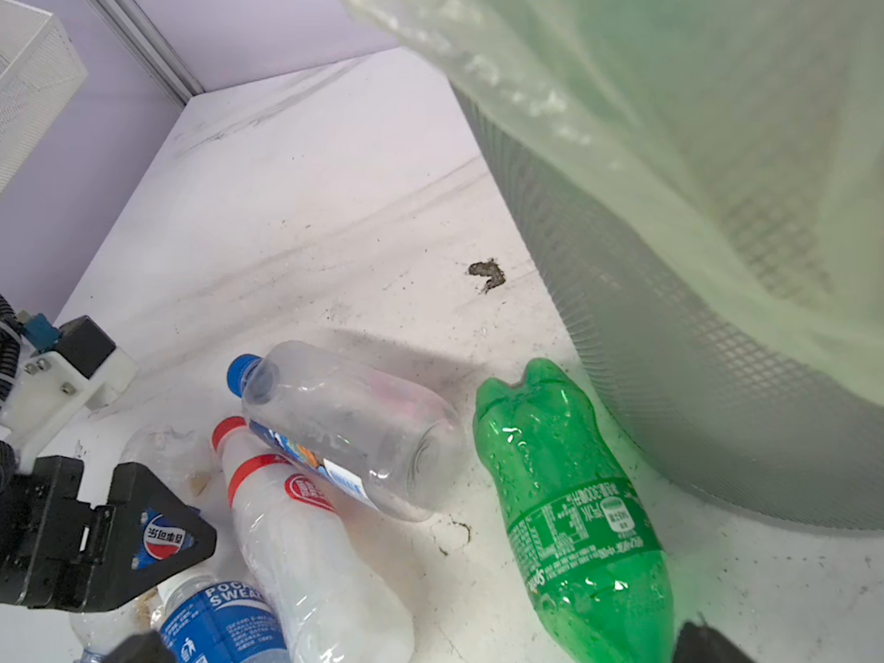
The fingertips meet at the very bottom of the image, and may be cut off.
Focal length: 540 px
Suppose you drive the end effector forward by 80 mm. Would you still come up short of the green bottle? Yes
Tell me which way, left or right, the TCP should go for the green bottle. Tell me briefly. My answer: right.
